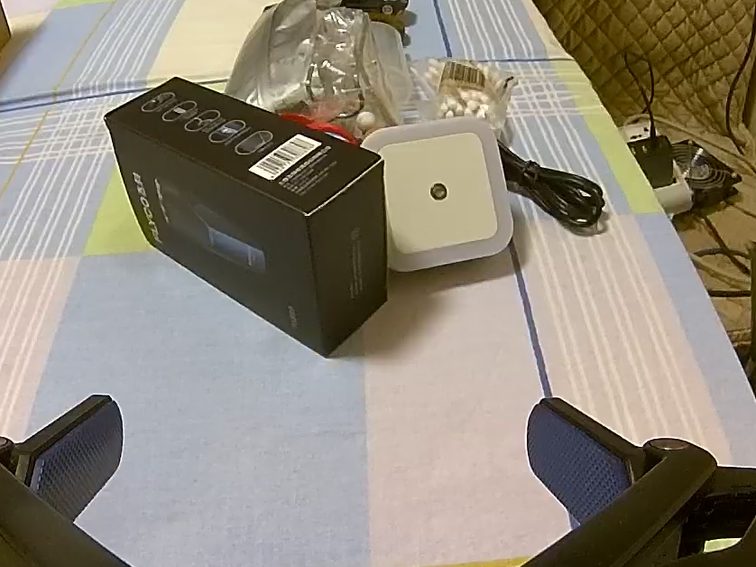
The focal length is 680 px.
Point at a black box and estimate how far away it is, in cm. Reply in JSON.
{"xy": [268, 208], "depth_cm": 24.8}
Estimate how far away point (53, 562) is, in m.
0.061
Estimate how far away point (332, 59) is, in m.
0.346
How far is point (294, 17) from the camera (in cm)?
41.8
